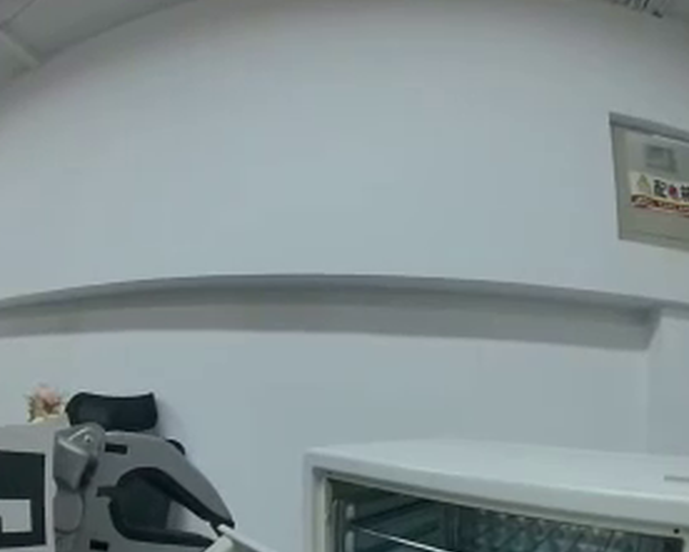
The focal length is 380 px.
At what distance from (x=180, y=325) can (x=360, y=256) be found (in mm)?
757

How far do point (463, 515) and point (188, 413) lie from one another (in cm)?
121.6

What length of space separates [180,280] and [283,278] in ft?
1.320

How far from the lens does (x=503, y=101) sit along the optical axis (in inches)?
53.58

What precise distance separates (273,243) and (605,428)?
1307 mm

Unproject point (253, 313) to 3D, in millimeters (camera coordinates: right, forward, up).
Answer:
(-333, 1425, -127)

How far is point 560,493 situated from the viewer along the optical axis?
0.589 ft

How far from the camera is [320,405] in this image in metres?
1.262

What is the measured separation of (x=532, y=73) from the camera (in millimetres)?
1387

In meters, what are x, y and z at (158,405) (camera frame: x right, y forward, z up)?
(-0.748, 1.422, -0.457)

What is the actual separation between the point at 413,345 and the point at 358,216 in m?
0.468

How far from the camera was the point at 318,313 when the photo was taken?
1366 millimetres

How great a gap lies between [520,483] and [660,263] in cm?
127.0

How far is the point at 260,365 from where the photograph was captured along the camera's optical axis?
4.456 feet

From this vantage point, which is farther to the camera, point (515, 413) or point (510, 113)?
point (510, 113)

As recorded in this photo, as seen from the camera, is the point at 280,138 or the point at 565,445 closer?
the point at 565,445

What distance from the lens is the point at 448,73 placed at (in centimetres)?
144.9

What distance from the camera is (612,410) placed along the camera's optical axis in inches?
39.92

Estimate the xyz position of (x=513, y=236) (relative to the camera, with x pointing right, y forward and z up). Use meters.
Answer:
(0.528, 1.171, 0.151)

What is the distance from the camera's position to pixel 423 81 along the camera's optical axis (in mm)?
1456

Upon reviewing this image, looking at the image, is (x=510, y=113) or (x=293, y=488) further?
(x=510, y=113)
